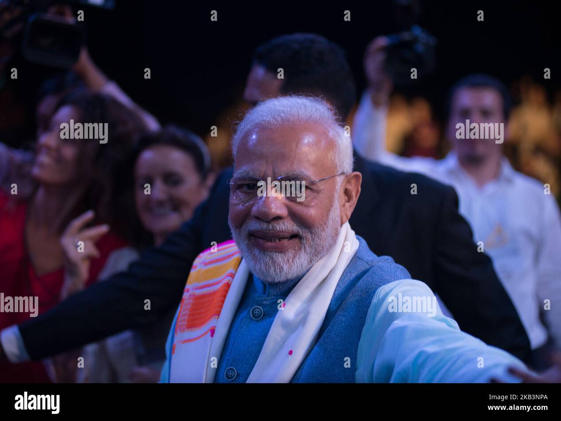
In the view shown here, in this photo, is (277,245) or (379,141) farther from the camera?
(379,141)

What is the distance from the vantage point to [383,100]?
3.14 metres

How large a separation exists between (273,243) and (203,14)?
1.55 metres

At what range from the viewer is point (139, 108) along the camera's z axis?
10.1 ft

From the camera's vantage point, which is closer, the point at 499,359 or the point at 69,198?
the point at 499,359

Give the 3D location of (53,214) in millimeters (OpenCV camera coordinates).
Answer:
(-1018, 16, 2802)

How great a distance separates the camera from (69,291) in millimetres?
2532

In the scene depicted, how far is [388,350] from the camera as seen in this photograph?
4.38ft

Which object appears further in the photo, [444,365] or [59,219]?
[59,219]

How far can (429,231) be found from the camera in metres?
1.93

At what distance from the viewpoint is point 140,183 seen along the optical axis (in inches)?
104

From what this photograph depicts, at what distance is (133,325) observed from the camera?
7.10 ft

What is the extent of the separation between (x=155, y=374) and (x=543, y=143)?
10.5 feet

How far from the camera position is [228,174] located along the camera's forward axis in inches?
81.7

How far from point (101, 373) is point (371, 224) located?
1.30 metres

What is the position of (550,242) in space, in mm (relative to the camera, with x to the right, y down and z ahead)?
(1318, 154, 3051)

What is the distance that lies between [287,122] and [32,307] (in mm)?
1620

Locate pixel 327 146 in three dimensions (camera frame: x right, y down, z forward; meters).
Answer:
(0.12, -0.16, 1.56)

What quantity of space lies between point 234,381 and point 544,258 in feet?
6.76

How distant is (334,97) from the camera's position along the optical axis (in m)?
2.10

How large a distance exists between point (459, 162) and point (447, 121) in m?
0.36
